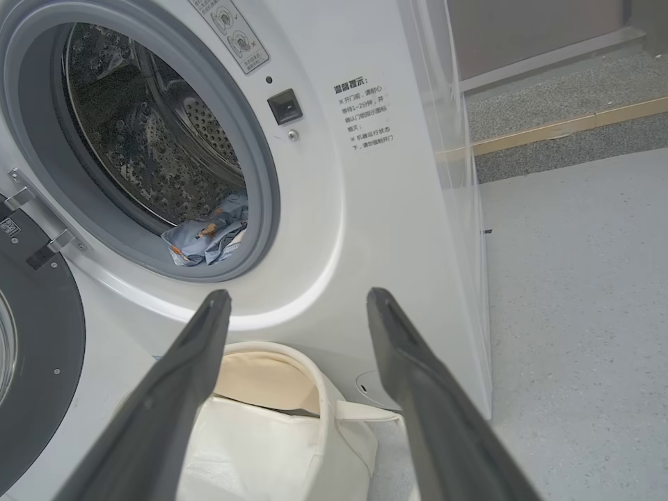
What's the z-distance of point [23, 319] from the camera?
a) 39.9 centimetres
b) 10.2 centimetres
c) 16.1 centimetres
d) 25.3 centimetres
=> a
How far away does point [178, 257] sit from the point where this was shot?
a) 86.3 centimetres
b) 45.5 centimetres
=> b
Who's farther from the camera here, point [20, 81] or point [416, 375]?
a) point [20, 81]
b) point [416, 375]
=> a
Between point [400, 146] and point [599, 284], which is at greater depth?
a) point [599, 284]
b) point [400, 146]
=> a
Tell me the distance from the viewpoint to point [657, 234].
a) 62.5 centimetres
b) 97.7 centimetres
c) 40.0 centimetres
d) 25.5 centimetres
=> a
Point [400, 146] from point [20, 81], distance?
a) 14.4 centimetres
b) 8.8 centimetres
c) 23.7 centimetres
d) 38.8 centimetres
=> d
